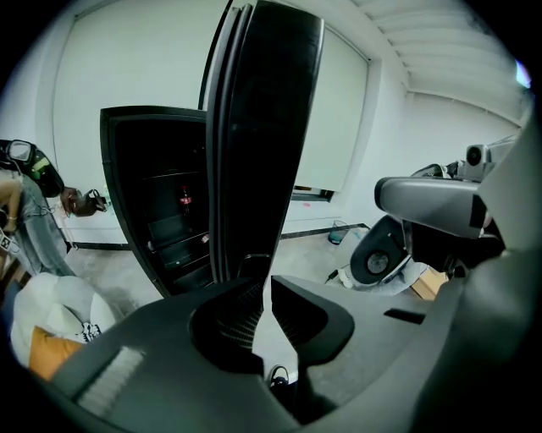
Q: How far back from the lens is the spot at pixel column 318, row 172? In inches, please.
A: 55.8
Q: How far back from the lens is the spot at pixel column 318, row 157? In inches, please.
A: 51.8
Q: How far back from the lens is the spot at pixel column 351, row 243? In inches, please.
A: 68.3
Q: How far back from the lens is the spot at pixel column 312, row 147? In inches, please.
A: 48.7
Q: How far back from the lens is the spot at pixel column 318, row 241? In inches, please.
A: 64.9
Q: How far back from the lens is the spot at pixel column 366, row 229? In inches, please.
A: 84.7
